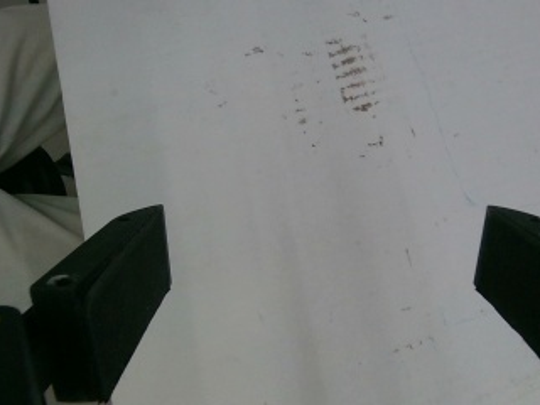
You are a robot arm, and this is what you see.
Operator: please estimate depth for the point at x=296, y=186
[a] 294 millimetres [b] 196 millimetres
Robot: [a]
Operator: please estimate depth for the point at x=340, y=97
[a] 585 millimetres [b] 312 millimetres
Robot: [b]
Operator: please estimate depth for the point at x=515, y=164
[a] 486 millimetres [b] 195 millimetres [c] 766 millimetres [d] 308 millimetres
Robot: [d]
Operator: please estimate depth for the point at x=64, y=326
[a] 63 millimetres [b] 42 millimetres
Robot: [a]
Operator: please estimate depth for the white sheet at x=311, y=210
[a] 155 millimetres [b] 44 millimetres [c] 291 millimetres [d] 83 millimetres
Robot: [c]
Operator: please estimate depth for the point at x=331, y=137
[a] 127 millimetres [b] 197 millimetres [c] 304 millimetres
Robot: [c]
